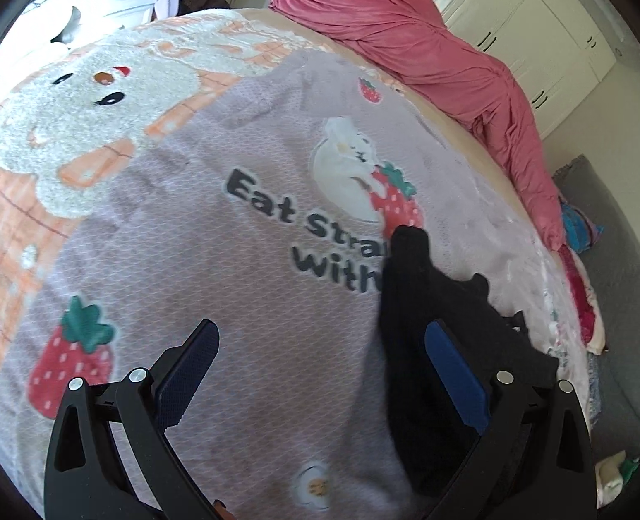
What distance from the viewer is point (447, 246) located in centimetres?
26.9

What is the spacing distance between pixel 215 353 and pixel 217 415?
35 millimetres

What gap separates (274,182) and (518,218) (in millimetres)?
684

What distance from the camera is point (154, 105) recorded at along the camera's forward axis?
0.555 ft

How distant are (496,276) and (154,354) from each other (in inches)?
15.39

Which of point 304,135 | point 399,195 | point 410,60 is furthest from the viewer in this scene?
point 410,60

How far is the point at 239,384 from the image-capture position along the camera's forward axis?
0.115 metres

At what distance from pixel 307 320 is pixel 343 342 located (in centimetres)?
2.7

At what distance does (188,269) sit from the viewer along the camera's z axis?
12.6 cm

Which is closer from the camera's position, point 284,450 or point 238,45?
point 284,450

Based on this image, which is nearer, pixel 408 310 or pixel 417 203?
pixel 408 310

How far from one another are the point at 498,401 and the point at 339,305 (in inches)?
4.62

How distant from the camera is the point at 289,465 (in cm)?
10.0

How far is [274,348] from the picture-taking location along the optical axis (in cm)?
13.2

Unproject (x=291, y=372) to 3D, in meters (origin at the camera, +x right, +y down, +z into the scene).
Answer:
(-0.015, 0.061, 0.130)

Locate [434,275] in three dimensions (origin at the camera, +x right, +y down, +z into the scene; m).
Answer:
(0.096, 0.013, 0.198)

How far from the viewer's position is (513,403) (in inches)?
1.86

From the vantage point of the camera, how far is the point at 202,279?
0.421 ft

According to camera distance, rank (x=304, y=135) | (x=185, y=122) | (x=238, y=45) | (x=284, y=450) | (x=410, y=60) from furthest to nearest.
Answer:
(x=410, y=60)
(x=238, y=45)
(x=304, y=135)
(x=185, y=122)
(x=284, y=450)

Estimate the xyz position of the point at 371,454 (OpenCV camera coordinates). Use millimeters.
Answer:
(32, 123, 124)

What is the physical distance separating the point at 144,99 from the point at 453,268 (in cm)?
37.4

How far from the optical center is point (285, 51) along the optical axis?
0.368 meters

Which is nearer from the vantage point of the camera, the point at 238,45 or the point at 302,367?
the point at 302,367
